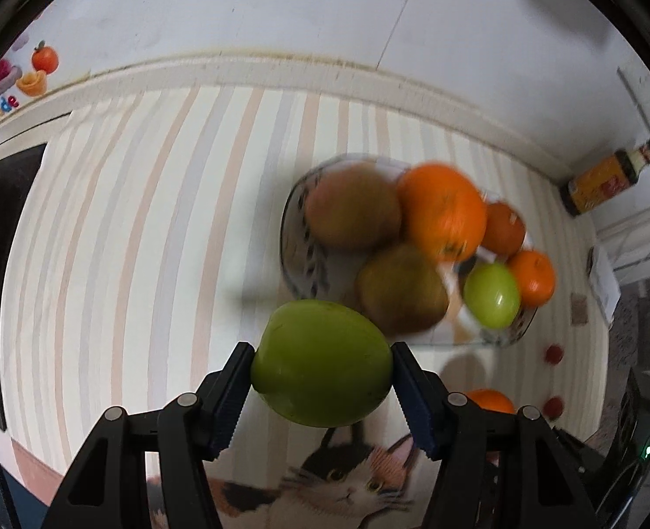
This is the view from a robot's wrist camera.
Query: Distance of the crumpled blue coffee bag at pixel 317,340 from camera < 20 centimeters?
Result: I'd need a view that shows the crumpled blue coffee bag, and this one doesn't.
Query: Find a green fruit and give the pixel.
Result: 320,363
